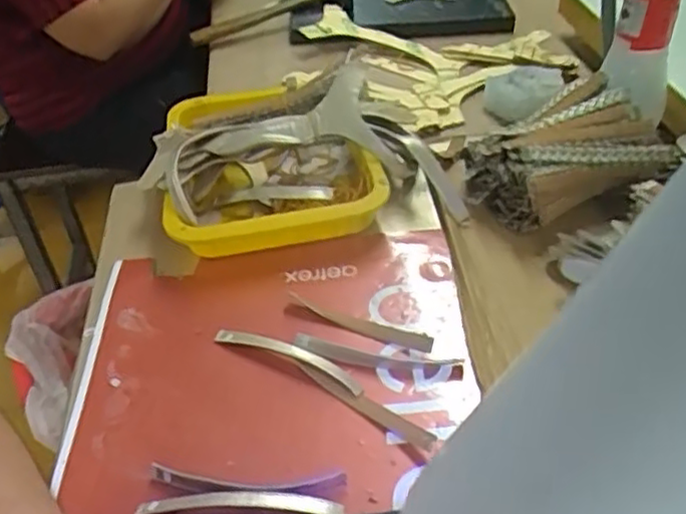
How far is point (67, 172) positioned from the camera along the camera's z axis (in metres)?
1.13

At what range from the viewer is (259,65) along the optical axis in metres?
0.92

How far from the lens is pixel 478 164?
63.5 cm

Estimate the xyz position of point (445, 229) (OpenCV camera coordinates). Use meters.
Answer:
(0.092, -0.025, 0.638)

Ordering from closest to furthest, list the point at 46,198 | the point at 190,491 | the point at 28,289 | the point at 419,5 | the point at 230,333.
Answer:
the point at 190,491 → the point at 230,333 → the point at 419,5 → the point at 46,198 → the point at 28,289

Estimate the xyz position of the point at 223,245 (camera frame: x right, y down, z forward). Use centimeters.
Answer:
(-10.2, -1.0, 60.3)

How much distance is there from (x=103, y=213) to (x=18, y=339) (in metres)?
0.48

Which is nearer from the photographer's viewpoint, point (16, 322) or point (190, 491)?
point (190, 491)

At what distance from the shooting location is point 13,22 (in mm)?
932

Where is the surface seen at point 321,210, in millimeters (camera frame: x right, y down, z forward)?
(-18, -39, 592)

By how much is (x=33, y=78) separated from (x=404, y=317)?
0.79 m

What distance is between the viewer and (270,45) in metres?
0.93

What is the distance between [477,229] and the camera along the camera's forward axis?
62.7 cm

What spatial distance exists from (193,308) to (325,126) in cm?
21.3

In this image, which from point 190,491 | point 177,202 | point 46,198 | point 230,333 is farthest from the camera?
point 46,198

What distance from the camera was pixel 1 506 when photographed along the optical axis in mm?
341

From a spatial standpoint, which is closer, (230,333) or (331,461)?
(331,461)

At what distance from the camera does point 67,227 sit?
1.52 meters

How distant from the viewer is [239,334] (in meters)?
0.54

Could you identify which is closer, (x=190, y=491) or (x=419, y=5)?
(x=190, y=491)

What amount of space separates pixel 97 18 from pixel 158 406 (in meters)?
0.62

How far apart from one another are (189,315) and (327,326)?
0.11 m

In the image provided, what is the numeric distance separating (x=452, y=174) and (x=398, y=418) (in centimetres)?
29.4
